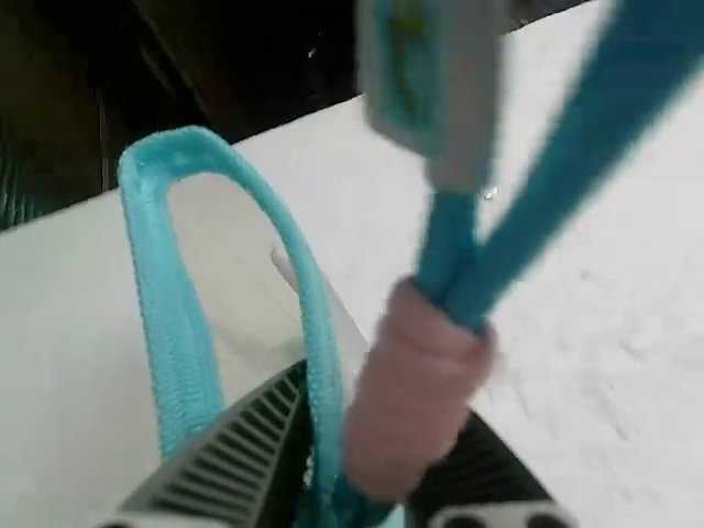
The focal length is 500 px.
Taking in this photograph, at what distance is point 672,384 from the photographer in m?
0.271

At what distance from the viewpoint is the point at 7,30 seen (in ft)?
3.834

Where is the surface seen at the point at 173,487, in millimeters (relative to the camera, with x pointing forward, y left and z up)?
(82, 29, -37)

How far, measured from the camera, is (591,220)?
330mm

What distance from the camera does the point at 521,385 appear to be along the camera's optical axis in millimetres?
287

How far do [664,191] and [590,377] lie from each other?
14.0cm

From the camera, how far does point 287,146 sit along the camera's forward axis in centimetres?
42.9

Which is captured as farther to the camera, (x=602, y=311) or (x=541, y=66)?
(x=541, y=66)

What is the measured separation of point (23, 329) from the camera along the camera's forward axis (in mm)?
390

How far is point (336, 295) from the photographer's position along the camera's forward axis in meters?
0.341

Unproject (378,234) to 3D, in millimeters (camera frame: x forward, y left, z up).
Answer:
(362, -21, 22)

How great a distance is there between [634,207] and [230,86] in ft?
3.948

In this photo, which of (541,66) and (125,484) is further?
(541,66)

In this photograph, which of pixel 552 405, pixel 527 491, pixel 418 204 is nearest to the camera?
pixel 527 491

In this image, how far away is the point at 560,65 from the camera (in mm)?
403

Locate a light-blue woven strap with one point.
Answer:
[166, 286]

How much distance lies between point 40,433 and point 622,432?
1.193ft

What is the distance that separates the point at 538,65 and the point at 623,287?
0.206m
